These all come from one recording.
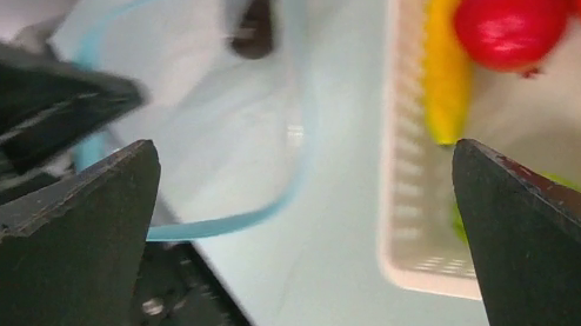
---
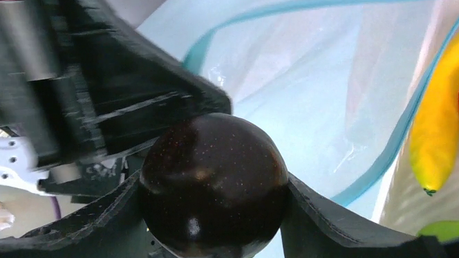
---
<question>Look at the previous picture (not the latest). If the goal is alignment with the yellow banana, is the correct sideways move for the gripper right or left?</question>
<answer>right</answer>
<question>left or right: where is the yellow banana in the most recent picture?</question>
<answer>right</answer>
